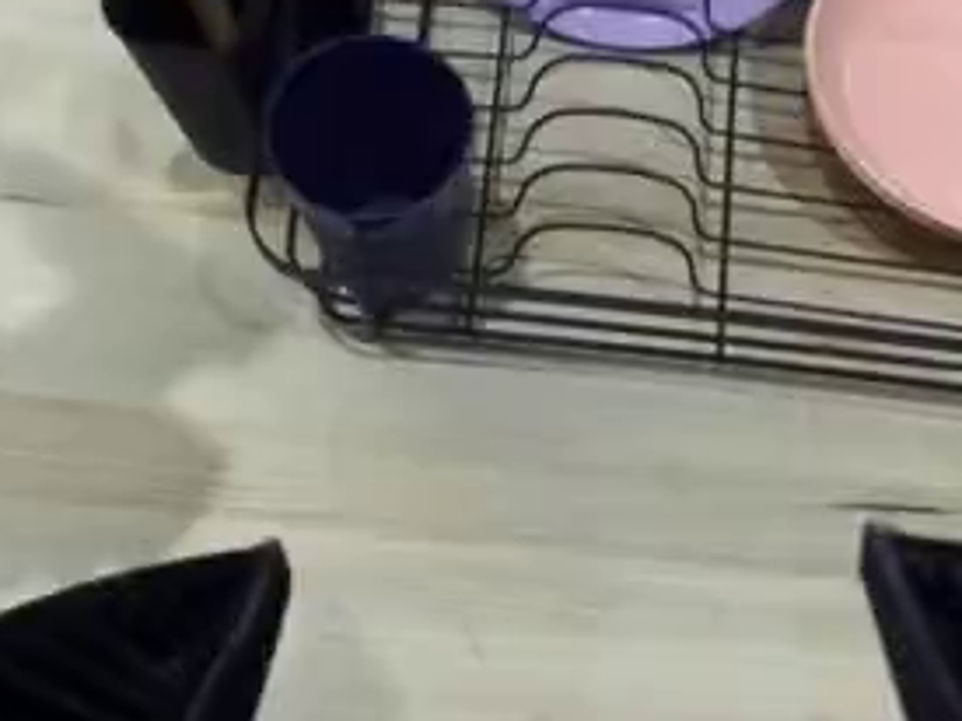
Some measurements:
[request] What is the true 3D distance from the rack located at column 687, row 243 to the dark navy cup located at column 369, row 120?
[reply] About 16.0 cm.
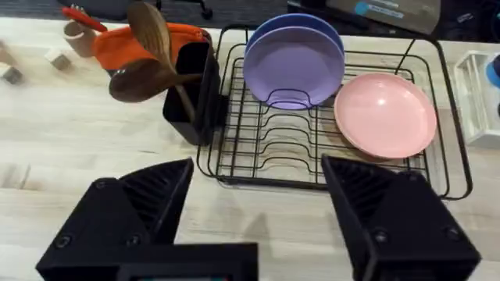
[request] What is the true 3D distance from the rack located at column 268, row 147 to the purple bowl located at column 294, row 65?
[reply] About 15.4 cm.
